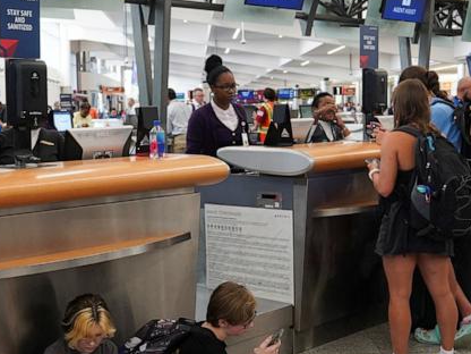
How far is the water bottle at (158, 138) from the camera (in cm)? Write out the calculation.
Edges: (157, 119), (157, 157)
True span ≈ 22.3 cm
Span in pixels = 157 - 119 = 38 px
Focal length ≈ 720 px
Depth = focal length * true span / span in pixels = 720 * 22.3 / 38 = 422.5 cm
